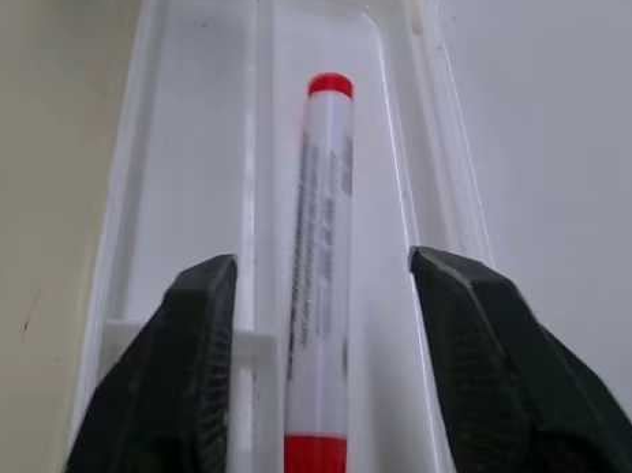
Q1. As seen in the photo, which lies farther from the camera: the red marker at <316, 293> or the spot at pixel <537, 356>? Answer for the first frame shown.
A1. the red marker at <316, 293>

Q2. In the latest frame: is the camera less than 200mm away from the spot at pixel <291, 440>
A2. yep

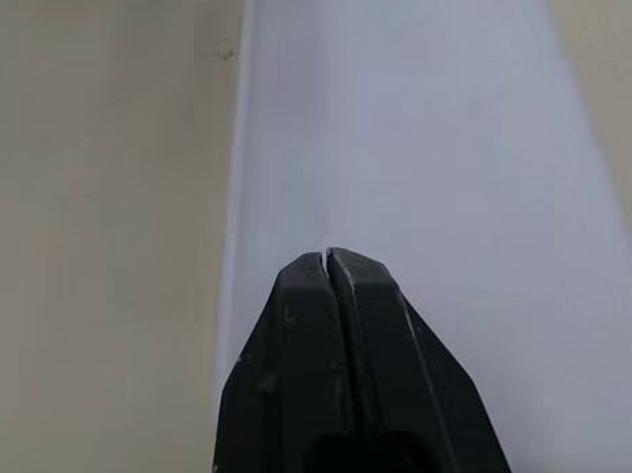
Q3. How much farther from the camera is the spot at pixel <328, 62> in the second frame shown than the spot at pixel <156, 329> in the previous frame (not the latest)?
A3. 59mm

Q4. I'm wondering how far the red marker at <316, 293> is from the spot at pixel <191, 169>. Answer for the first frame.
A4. 52mm

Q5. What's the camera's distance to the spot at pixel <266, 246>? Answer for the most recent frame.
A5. 104mm

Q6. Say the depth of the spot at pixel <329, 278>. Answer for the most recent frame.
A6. 83mm

